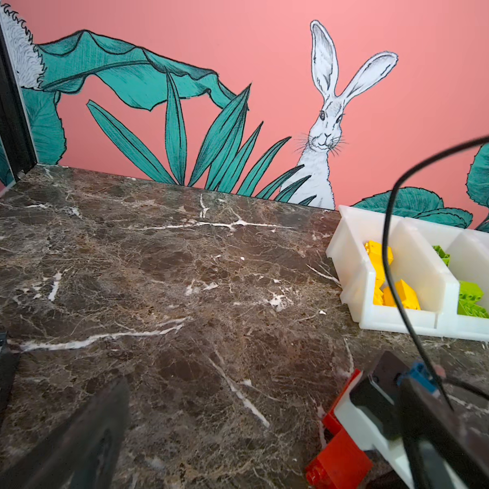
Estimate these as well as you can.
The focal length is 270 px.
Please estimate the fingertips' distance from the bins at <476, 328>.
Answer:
~0.404m.
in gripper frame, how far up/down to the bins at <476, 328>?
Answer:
0.181m down.
